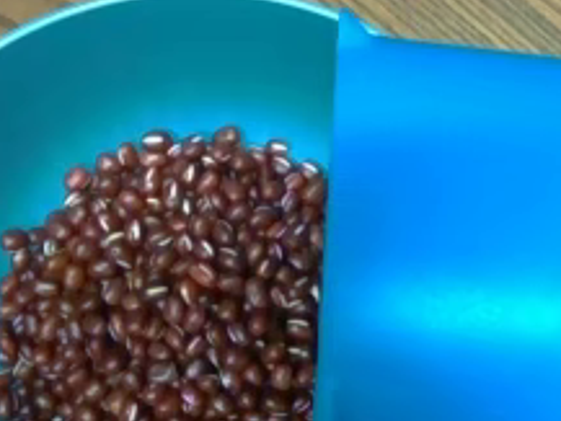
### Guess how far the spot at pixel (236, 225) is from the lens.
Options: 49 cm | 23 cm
23 cm

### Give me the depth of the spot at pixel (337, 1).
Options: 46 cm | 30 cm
30 cm

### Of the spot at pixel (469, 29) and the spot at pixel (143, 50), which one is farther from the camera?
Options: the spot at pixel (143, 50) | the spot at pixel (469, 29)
the spot at pixel (469, 29)

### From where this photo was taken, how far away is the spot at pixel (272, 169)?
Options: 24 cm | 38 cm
24 cm

